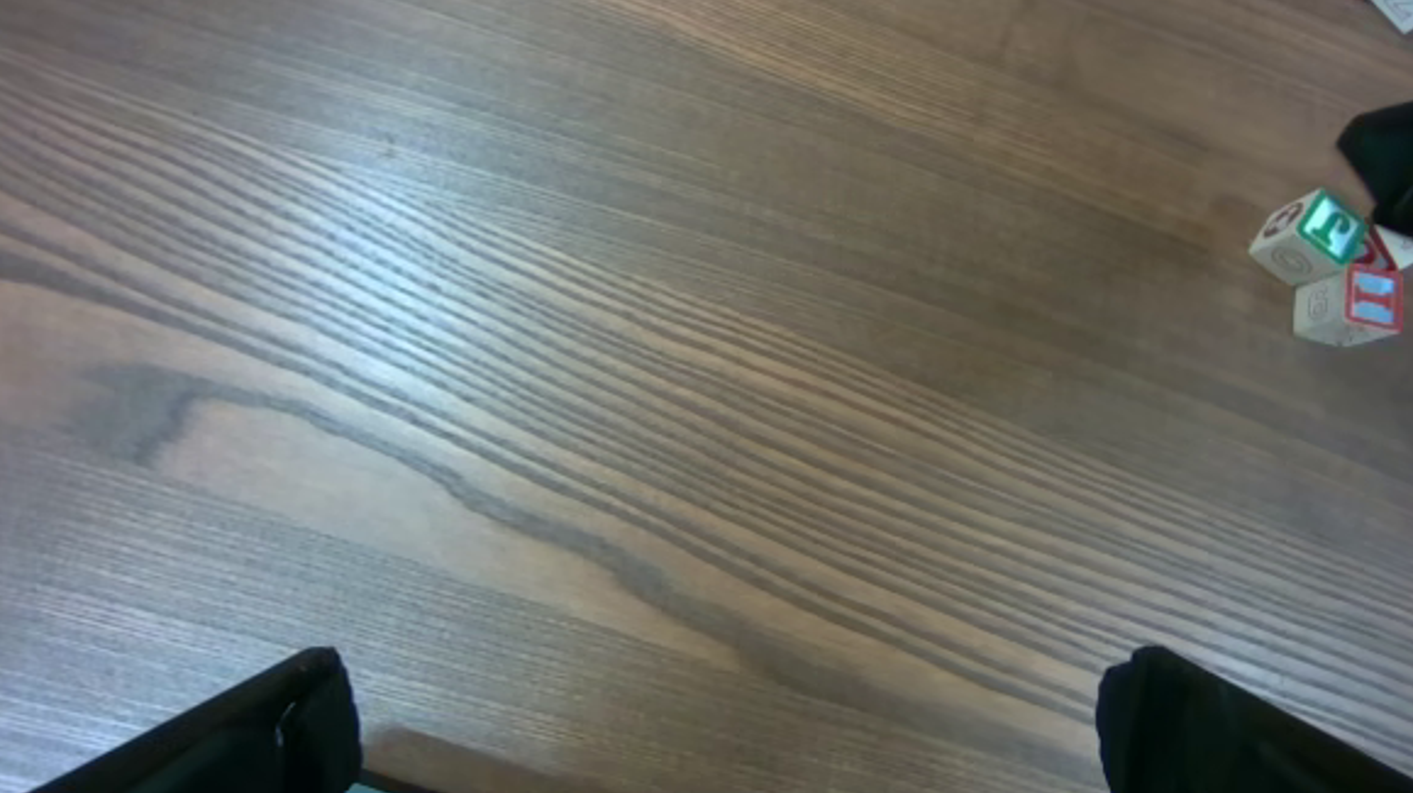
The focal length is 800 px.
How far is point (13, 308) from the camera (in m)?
0.33
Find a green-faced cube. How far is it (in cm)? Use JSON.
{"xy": [1306, 247], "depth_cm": 37.0}
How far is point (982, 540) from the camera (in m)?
0.35
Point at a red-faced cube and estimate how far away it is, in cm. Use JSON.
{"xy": [1350, 303], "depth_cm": 36.0}
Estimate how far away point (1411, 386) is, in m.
0.39
